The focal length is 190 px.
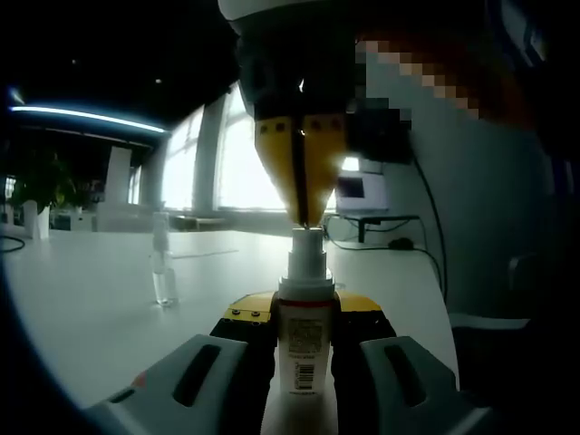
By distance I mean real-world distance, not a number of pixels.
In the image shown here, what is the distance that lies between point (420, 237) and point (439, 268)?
0.756ft

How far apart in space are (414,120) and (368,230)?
30.14 inches

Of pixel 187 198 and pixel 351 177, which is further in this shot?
pixel 187 198

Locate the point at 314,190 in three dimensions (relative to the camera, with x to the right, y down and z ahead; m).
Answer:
(0.010, -0.009, 0.090)

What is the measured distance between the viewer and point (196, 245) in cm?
66.7

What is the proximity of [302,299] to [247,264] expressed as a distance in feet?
1.304

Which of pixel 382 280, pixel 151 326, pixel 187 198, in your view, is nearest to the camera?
pixel 151 326

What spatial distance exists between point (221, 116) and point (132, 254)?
2.491 metres

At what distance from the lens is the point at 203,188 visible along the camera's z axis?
95.08 inches

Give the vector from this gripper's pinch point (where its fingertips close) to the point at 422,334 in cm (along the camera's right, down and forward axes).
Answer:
(13.2, 7.5, 0.6)

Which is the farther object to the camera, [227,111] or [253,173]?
[227,111]

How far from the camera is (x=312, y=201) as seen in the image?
9.4 centimetres

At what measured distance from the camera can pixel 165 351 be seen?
10.4 cm

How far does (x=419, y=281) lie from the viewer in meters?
0.285

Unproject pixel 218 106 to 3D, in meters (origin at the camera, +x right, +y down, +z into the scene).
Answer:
(-1.121, -1.546, 2.432)

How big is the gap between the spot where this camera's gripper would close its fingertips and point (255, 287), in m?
0.204

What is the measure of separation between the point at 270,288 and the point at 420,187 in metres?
1.023

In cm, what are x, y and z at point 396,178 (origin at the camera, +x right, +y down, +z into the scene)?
(60.4, -18.7, 101.3)

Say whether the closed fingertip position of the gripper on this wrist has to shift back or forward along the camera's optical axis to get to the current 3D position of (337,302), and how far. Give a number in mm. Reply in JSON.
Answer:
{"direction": "back", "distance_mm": 34}

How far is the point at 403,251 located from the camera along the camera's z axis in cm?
58.2

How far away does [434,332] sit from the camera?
127 mm

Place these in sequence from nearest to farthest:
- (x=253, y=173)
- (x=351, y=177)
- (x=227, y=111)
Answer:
(x=351, y=177), (x=253, y=173), (x=227, y=111)

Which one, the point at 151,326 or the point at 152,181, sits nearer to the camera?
the point at 151,326

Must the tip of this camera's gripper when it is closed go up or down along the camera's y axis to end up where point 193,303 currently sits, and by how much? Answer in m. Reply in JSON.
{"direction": "down", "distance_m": 0.076}

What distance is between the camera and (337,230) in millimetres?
1203

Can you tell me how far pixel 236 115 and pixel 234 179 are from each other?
0.874 m

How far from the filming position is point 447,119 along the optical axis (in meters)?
0.800
